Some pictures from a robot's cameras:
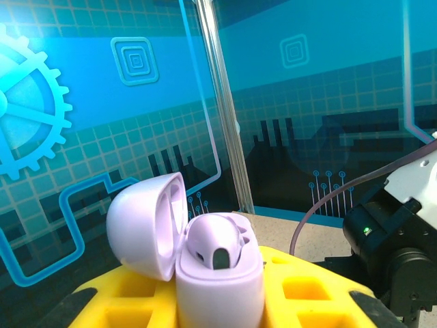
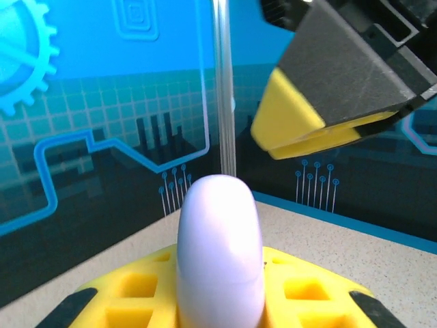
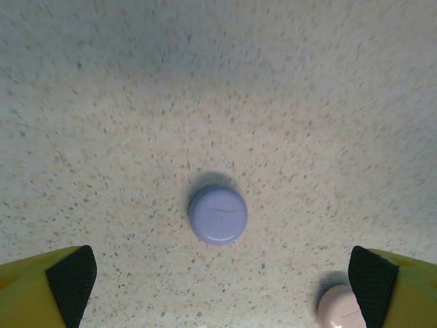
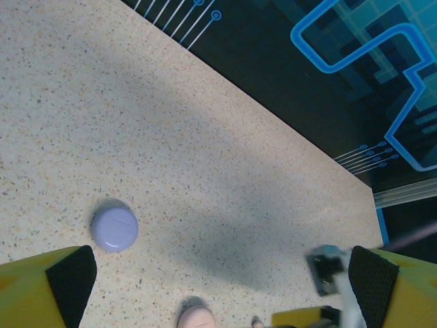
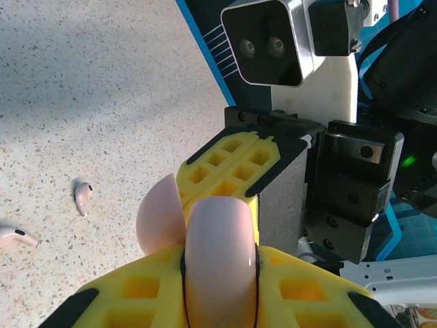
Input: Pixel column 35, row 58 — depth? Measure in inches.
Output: Seen from the camera, pixel column 35, row 58 lies at a depth of 10.7 inches.
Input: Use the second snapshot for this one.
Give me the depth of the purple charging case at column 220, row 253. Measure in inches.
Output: The estimated depth of the purple charging case at column 220, row 253 from the camera is 2.3 inches.
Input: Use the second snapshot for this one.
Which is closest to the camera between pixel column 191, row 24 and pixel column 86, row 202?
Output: Of pixel column 191, row 24 and pixel column 86, row 202, the camera is closer to pixel column 86, row 202.
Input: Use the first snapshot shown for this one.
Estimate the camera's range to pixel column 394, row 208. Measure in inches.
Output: Seen from the camera, pixel column 394, row 208 lies at a depth of 9.1 inches.
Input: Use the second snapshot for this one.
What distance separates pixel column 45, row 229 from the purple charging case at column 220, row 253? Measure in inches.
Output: A string stretched from pixel column 45, row 229 to the purple charging case at column 220, row 253 would measure 24.0 inches.
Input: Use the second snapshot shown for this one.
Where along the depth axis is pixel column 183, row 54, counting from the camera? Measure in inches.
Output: From the lens, pixel column 183, row 54 is about 29.0 inches away.
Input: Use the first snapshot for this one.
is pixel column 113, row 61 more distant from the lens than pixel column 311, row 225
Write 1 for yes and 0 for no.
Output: 0
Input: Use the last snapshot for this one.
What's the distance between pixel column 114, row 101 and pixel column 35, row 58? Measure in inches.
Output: Straight-line distance, pixel column 114, row 101 to pixel column 35, row 58: 3.7 inches.
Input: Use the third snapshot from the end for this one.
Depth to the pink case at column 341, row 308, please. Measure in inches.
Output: From where the picture was taken, the pink case at column 341, row 308 is about 9.2 inches away.
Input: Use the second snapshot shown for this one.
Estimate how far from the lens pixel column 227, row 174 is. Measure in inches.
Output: The camera is separated from pixel column 227, row 174 by 37.5 inches.
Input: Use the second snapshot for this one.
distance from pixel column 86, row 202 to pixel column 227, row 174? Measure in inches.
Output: Taking depth into account, pixel column 86, row 202 and pixel column 227, row 174 are 19.3 inches apart.
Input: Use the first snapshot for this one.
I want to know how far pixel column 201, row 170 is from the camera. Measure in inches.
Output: The depth of pixel column 201, row 170 is 33.0 inches.
